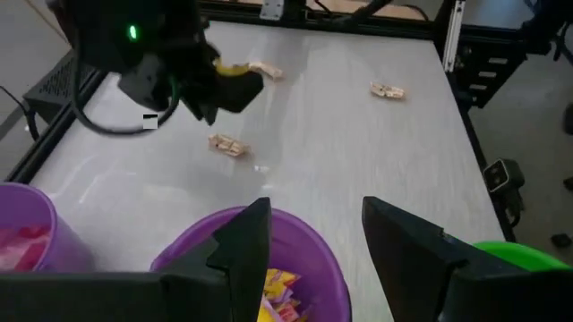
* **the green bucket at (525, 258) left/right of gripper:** Right
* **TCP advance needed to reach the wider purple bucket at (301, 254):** 15.3 cm
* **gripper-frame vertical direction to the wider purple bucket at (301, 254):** Down
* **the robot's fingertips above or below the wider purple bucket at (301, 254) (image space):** Above
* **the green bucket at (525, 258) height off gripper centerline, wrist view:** 11.8 cm down
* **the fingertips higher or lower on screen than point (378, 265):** Higher
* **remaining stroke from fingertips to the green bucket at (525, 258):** 12.5 cm
